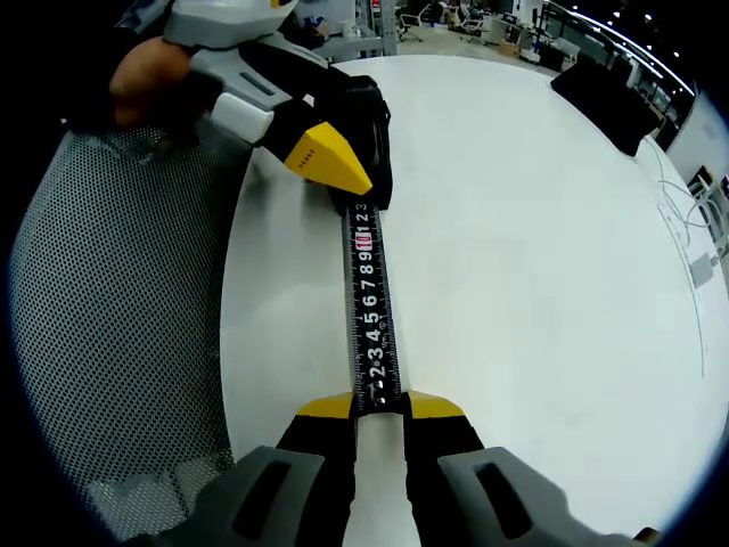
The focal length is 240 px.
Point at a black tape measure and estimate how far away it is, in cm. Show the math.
Pixel: (373, 350)
Edge pixels: (348, 310), (390, 306)
Span in pixels = √((390 − 348)² + (310 − 306)²) = 42 px
Real span ≈ 2.3 cm
Depth = focal length × real span ÷ span in pixels = 240 × 2.3 ÷ 42 = 13.1 cm
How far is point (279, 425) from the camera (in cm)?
12.2
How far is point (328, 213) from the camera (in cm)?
17.7
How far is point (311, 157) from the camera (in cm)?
11.0
